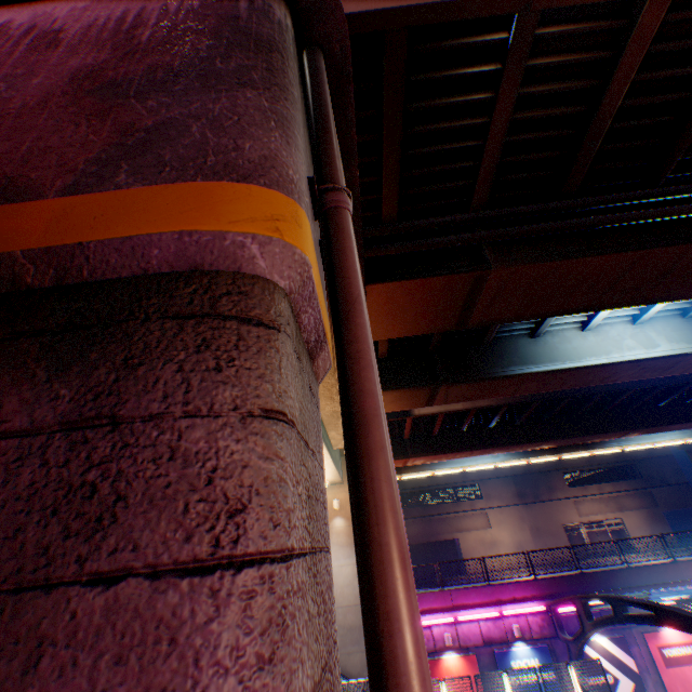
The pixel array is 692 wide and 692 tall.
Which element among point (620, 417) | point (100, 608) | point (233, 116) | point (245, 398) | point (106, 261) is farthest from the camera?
point (620, 417)

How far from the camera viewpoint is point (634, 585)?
17.8 metres

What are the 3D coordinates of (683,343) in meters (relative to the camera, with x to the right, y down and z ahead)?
(11.14, -0.09, 11.41)

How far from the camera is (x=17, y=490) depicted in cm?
99

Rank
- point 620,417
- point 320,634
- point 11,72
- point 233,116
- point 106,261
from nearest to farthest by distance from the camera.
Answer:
point 320,634 < point 106,261 < point 233,116 < point 11,72 < point 620,417

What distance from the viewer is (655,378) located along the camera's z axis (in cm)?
1883

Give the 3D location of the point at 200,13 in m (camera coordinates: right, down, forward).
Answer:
(-1.10, -2.51, 2.61)

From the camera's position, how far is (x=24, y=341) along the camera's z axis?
1.26 m

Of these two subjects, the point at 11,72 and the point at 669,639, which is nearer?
the point at 11,72

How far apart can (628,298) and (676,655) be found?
781 inches

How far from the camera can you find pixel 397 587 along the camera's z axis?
1.18 metres

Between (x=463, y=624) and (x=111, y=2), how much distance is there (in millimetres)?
23636

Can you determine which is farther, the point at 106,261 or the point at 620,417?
the point at 620,417

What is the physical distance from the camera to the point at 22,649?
2.66 feet

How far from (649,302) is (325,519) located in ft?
32.6

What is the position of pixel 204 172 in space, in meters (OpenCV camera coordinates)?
(-0.66, -0.81, 1.62)

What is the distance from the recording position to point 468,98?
5.53 meters

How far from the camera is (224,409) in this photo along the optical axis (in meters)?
1.12

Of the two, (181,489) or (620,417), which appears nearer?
(181,489)

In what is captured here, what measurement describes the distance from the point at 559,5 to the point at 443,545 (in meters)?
44.0

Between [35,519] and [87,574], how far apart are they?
234mm

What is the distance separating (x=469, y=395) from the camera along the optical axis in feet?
41.0

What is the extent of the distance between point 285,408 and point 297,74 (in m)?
2.94
